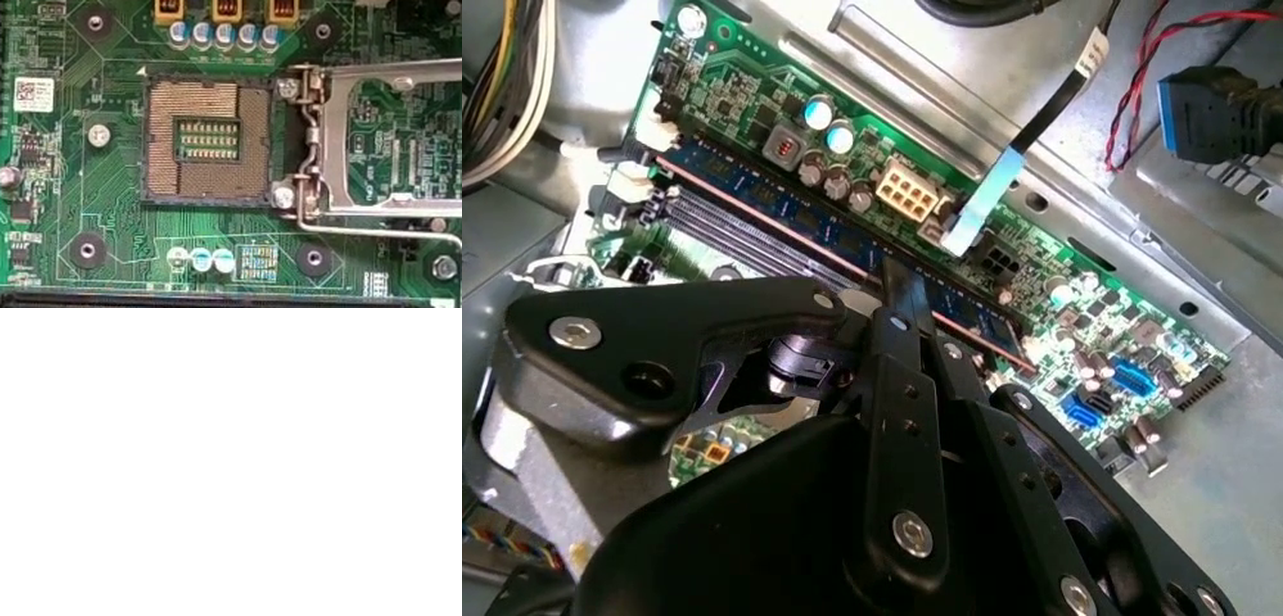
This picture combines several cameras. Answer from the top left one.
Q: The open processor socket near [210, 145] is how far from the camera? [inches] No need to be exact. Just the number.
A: 8
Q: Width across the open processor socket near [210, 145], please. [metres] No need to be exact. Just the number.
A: 0.04
